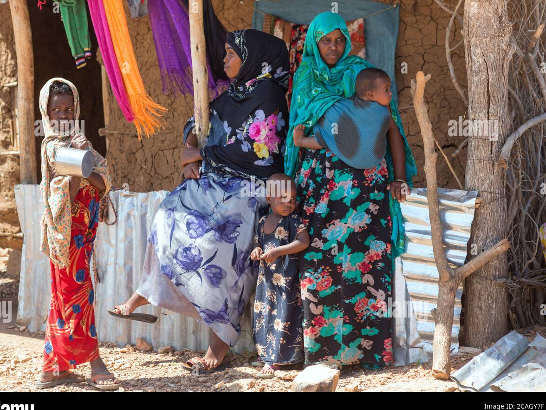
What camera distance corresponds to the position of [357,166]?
3449 mm

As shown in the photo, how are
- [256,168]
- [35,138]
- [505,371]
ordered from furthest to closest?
[35,138]
[256,168]
[505,371]

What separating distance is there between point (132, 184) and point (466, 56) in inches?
136

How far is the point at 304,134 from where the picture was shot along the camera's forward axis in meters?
3.59

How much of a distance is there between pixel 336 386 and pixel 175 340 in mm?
1364

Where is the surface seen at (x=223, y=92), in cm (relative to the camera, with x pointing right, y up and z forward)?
(-33, 75, 423)

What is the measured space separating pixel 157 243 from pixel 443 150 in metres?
2.40

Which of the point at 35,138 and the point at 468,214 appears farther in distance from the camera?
the point at 35,138

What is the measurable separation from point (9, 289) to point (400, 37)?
4.13m

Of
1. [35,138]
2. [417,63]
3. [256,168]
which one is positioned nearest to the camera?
[256,168]

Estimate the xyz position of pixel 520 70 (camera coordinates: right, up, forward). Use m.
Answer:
(1.52, 0.83, 3.96)

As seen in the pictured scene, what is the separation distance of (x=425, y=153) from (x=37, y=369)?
2.59 meters

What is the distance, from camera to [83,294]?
3379 millimetres

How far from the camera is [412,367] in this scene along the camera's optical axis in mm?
3464

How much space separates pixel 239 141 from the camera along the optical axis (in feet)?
12.4

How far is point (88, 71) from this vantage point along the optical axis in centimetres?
781

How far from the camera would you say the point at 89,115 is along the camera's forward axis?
7868mm

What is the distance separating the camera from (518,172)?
3781 mm

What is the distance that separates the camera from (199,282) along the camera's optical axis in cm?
364

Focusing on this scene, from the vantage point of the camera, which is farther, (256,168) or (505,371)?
(256,168)

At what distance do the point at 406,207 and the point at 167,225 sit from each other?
1.38m

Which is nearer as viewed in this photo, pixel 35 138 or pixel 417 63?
pixel 417 63
